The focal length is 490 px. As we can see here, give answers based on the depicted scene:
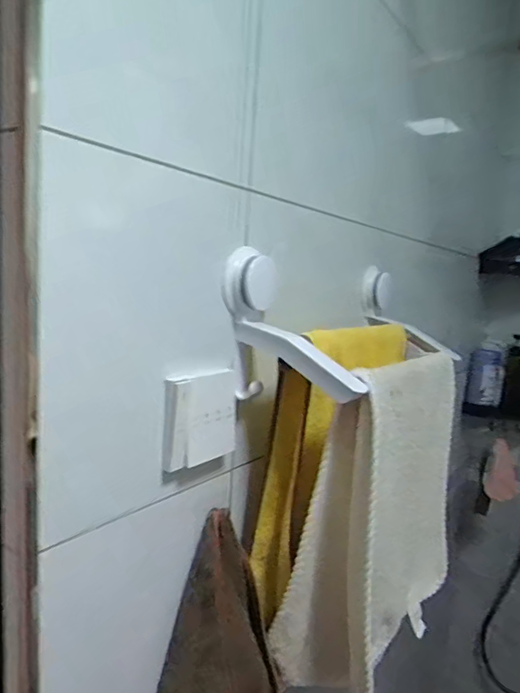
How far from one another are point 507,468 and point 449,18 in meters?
0.93

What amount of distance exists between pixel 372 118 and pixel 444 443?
952 millimetres

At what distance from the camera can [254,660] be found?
50.4 centimetres

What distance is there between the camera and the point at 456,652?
124.3 centimetres

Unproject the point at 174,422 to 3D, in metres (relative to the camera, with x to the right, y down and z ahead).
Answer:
(-0.078, 0.069, 0.446)

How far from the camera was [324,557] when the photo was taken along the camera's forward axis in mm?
507

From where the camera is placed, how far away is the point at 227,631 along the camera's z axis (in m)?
0.49

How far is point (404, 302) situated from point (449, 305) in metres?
0.11

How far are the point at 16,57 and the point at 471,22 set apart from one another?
64.1 cm

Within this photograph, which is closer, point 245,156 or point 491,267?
point 245,156

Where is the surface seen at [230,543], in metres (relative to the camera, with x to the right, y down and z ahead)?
(-0.031, 0.204, 0.508)

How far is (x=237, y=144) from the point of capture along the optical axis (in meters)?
0.48

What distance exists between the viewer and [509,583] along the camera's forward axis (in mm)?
1162

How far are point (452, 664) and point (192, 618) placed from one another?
109.1cm

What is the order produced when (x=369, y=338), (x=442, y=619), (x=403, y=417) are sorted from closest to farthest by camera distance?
(x=403, y=417)
(x=369, y=338)
(x=442, y=619)

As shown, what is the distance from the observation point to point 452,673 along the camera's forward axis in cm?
124.5

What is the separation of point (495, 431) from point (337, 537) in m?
0.81

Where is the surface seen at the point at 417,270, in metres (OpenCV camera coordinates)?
(0.365, -0.176, 1.139)

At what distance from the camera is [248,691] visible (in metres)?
0.49

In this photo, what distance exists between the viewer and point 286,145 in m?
1.63

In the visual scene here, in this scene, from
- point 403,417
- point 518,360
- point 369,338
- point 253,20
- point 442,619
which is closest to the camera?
point 253,20

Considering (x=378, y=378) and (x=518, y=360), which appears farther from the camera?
(x=518, y=360)

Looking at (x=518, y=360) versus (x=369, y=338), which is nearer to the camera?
(x=369, y=338)
